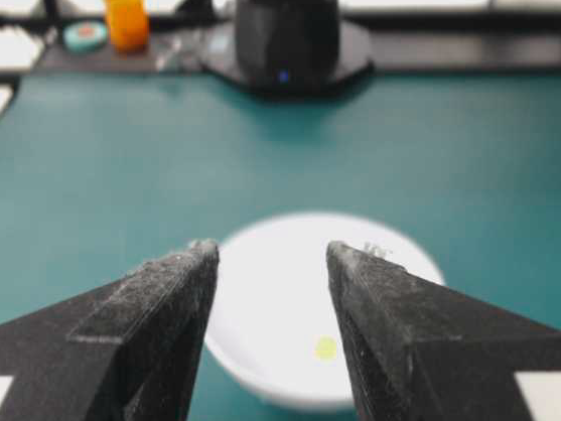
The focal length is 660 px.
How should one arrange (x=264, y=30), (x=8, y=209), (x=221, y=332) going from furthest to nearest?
1. (x=264, y=30)
2. (x=8, y=209)
3. (x=221, y=332)

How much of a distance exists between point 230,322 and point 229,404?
0.052 metres

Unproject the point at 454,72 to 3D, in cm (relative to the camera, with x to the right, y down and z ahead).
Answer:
(20.9, -16.6, 79.0)

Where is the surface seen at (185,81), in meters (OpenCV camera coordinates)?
(-0.110, -0.151, 0.770)

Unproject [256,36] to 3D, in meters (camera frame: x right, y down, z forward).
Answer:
(-0.026, -0.187, 0.710)

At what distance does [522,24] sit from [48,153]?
2.106ft

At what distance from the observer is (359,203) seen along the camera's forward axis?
0.583m

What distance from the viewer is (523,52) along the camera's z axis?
83.3cm

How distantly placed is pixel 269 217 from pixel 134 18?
39.1cm

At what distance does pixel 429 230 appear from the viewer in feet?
1.815

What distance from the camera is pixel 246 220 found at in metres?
0.564

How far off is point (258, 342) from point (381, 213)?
19.4 cm

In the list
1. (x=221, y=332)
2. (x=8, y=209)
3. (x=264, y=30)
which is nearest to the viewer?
(x=221, y=332)

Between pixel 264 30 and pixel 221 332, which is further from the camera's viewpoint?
pixel 264 30

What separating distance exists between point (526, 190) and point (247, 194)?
10.06 inches

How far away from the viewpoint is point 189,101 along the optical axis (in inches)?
28.79

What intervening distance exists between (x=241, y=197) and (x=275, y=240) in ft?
0.464

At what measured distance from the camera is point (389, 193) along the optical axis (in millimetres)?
594

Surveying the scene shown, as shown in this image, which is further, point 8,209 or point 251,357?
point 8,209

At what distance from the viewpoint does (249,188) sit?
0.601m

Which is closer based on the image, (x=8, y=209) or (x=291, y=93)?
(x=8, y=209)

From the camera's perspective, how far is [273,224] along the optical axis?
1.488ft

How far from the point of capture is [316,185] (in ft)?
1.981
